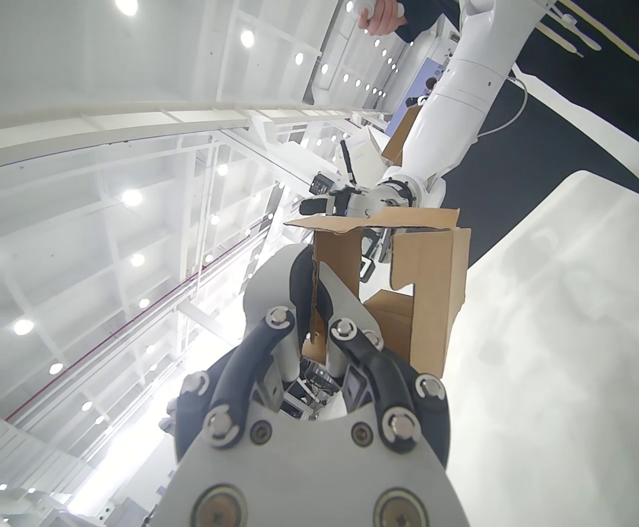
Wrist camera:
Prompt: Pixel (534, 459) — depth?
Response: Estimated at 0.220 m.

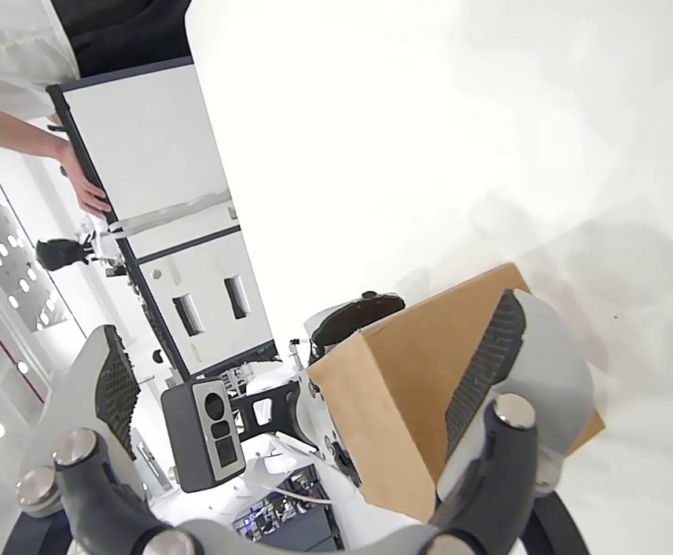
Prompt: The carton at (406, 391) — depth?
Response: Estimated at 0.145 m.

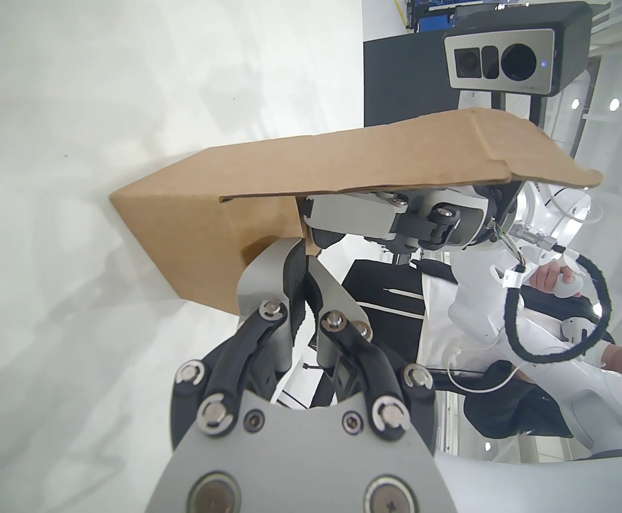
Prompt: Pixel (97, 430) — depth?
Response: Estimated at 0.125 m.

